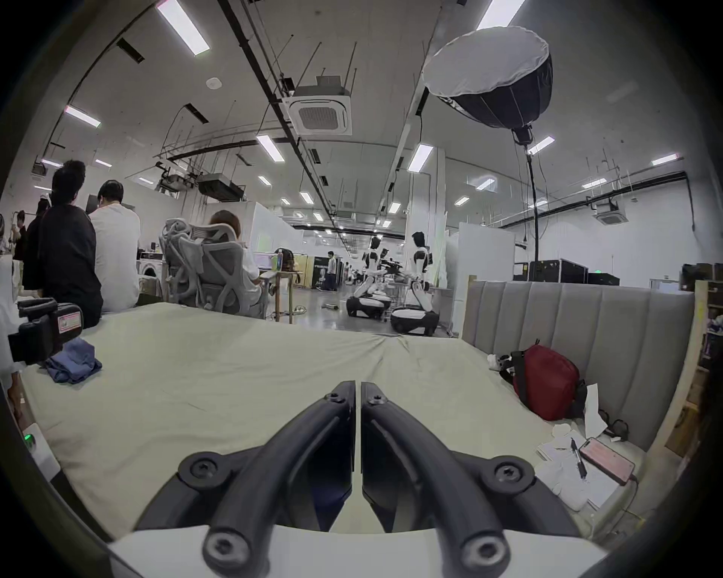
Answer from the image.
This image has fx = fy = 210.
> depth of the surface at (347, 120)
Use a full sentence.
Along the camera's viewing axis, the surface at (347, 120) is 2.758 m out.
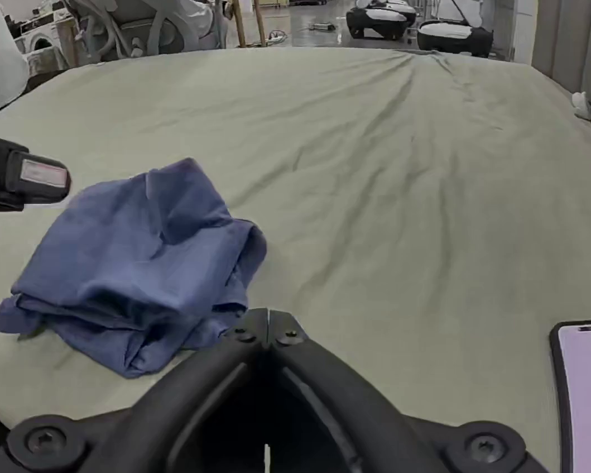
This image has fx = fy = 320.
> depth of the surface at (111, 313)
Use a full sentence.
Along the camera's viewing axis, the surface at (111, 313) is 0.220 m out.
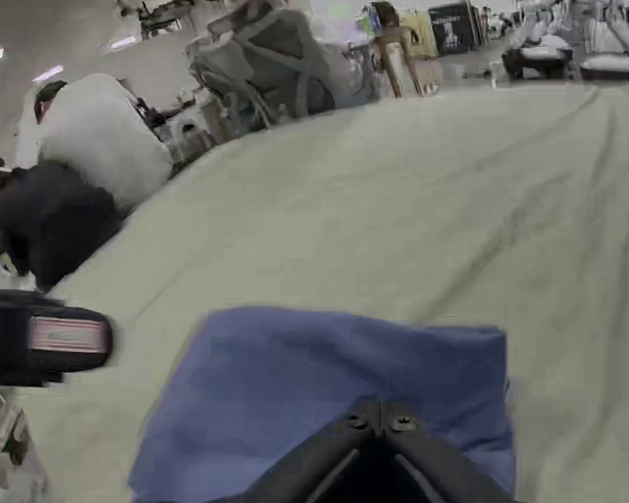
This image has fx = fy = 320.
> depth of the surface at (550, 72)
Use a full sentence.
Along the camera's viewing axis, the surface at (550, 72) is 2.347 m out.
